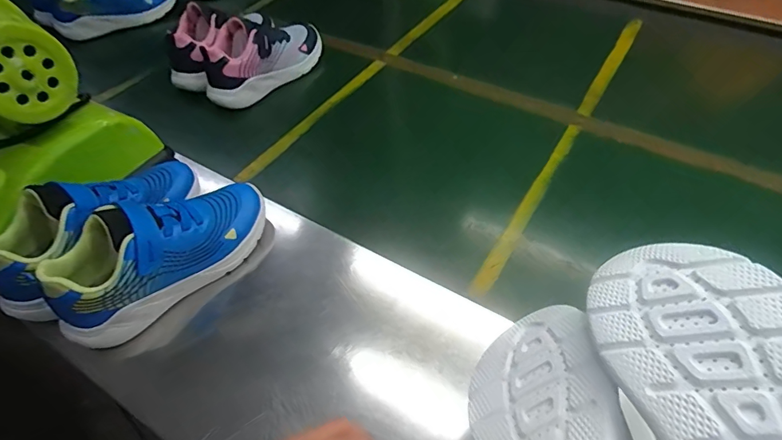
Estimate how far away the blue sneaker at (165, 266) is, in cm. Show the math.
Edges: (57, 321), (254, 185)
Real size parallel to the image plane: about 24.7 cm
Apparent size = sqrt((254 - 57)^2 + (321 - 185)^2) = 239 px
Focal length: about 440 px
Distance = focal length * real size / apparent size = 440 * 24.7 / 239 = 45.5 cm
